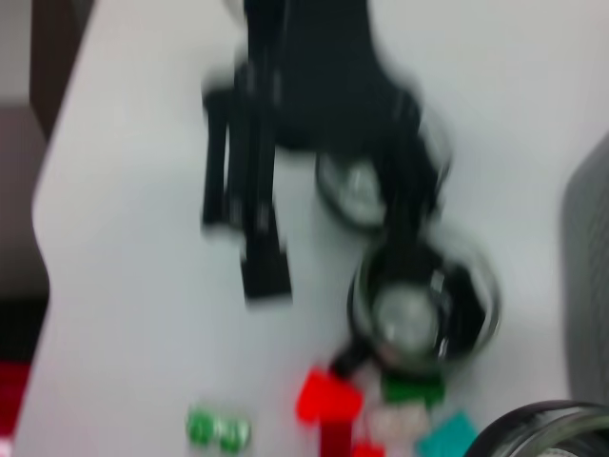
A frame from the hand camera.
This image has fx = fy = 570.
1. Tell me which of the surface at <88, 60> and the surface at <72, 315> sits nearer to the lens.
the surface at <72, 315>
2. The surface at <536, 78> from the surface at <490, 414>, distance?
25.5 cm
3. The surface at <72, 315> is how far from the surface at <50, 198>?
7.5 cm
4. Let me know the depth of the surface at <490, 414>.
33.1 cm
